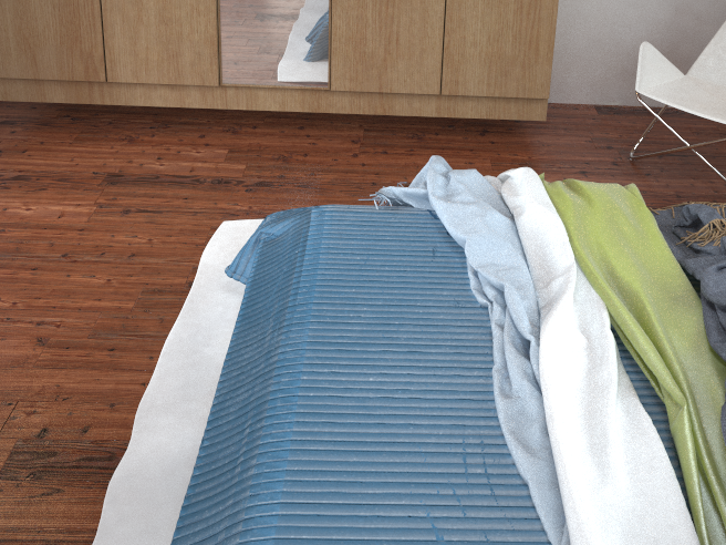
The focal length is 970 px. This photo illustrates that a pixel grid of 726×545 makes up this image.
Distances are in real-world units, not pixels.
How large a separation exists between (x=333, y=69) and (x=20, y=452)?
199 cm

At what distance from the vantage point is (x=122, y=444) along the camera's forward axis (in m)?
2.33

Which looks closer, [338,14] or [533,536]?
[533,536]

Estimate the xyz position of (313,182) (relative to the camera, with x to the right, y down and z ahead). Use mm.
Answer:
(-182, -334, 3587)

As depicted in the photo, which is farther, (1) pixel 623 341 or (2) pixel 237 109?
(2) pixel 237 109

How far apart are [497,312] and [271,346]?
0.50 metres

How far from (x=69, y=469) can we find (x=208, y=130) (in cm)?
203

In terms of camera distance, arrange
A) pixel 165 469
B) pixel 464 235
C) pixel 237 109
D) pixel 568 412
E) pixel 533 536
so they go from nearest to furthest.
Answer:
1. pixel 533 536
2. pixel 568 412
3. pixel 165 469
4. pixel 464 235
5. pixel 237 109

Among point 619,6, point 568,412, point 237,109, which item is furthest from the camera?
point 619,6

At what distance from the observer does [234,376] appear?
2.17 meters

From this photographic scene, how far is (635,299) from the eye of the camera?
7.13 feet

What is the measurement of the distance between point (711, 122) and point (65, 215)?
9.09ft

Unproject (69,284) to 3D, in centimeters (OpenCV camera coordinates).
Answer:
(-86, 3, 293)

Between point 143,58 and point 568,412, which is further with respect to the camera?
point 143,58

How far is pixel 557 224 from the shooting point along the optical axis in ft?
8.02

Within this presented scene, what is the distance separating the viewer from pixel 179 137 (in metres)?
3.93

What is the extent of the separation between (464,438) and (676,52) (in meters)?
3.00

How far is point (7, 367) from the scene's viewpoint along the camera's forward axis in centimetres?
258

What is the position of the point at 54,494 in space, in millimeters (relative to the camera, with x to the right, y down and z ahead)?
(-646, 458, 2189)

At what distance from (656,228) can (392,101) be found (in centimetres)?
163

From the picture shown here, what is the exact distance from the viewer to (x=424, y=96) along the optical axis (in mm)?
3838

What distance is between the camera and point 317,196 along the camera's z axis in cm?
348

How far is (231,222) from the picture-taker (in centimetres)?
328
